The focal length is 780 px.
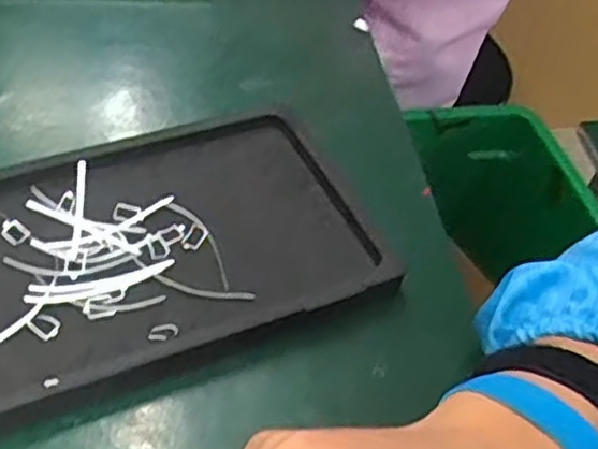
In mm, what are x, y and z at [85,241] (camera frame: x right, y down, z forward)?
(-118, 9, 421)

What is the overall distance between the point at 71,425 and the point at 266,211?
16.9cm

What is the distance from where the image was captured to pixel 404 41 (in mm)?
832

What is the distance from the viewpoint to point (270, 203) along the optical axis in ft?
1.527

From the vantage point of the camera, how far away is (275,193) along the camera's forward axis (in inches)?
18.48

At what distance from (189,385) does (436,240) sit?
0.189m

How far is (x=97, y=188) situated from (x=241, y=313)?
0.387 ft

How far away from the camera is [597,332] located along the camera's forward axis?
322 millimetres

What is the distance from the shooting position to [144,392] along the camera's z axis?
1.245 feet

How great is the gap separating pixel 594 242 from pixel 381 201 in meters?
0.144

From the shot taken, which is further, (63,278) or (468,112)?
(468,112)

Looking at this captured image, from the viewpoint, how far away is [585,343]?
319mm

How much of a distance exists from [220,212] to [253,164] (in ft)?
0.142

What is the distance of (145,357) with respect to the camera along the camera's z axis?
382mm

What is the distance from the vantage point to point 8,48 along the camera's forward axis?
55.1 centimetres

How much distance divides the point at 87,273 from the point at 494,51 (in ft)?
2.450

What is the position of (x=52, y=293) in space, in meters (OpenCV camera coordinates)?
(-0.128, 0.036, 0.394)

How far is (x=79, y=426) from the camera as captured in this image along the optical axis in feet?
1.196

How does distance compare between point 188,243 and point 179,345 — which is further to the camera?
point 188,243

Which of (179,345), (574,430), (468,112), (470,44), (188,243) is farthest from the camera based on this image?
(470,44)

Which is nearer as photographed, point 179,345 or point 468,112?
point 179,345

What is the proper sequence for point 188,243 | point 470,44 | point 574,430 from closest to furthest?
point 574,430, point 188,243, point 470,44

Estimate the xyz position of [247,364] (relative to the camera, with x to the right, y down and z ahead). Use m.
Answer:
(-0.027, 0.073, 0.403)
